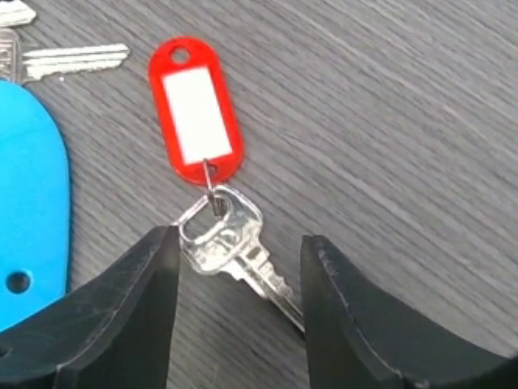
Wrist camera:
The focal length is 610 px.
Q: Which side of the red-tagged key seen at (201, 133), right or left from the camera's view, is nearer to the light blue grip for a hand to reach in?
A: Left
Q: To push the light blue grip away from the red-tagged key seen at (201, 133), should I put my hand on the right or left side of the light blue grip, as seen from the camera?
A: Right
